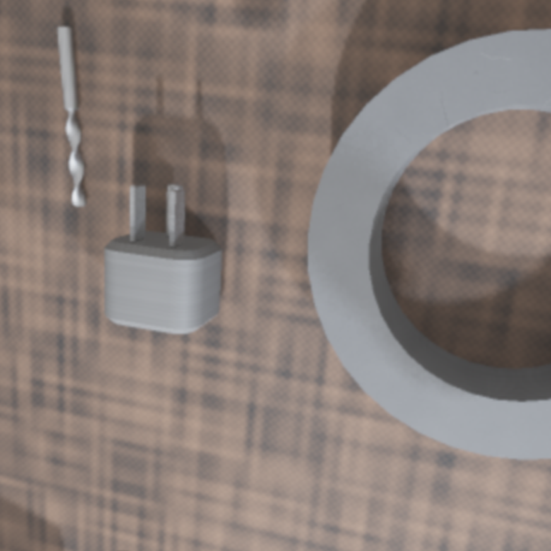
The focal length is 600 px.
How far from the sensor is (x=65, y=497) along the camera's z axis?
24.0cm

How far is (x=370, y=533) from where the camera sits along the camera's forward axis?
20.3 centimetres

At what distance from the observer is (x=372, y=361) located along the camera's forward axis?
16.4cm

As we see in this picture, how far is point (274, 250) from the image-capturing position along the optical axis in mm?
192

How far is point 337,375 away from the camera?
19.4 cm

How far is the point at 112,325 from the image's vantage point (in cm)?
21.6
